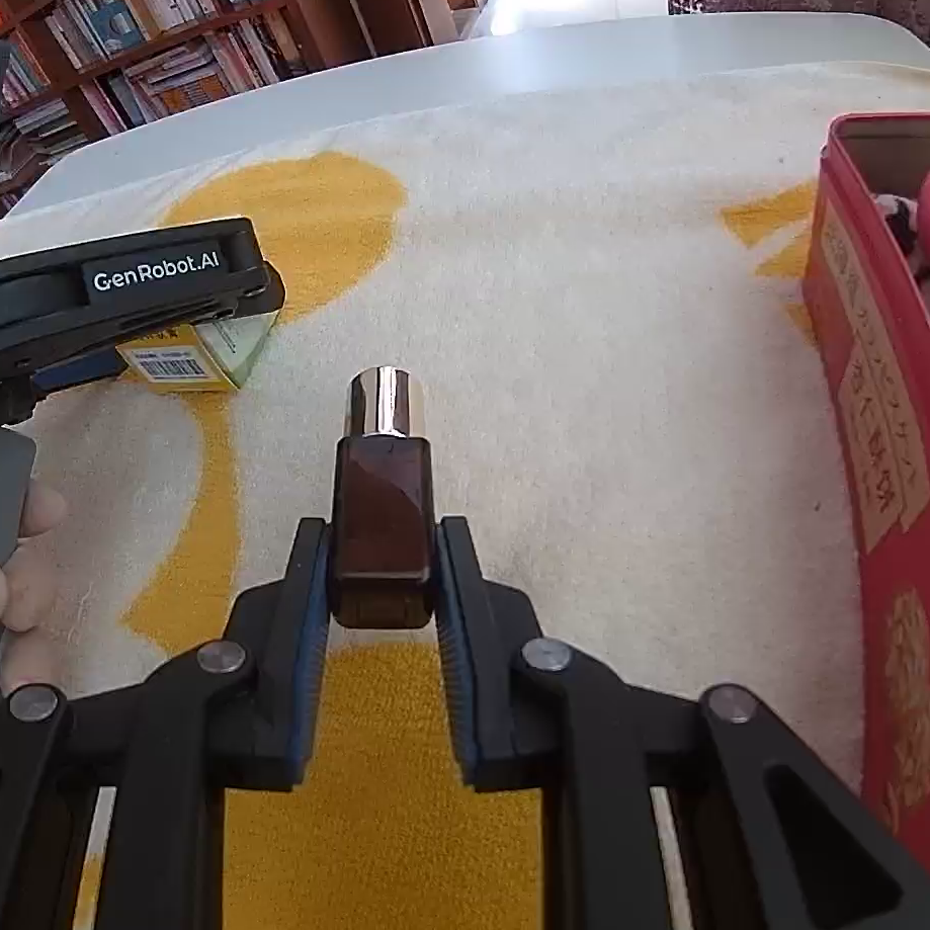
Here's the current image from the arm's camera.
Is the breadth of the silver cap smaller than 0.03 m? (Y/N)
Y
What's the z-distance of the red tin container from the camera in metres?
0.094 m
